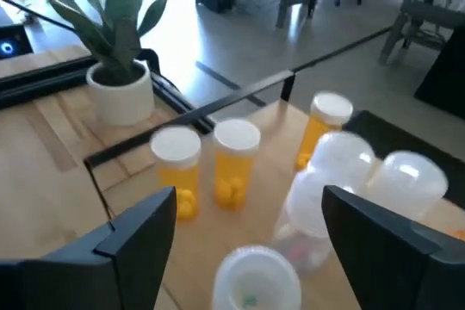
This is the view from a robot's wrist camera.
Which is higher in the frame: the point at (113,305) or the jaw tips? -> the jaw tips
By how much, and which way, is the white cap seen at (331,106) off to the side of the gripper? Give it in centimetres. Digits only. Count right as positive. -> 5.6
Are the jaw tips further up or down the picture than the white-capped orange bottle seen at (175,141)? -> down
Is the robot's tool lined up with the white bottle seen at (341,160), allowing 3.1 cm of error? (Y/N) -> N
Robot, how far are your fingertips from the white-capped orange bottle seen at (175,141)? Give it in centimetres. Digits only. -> 6.2
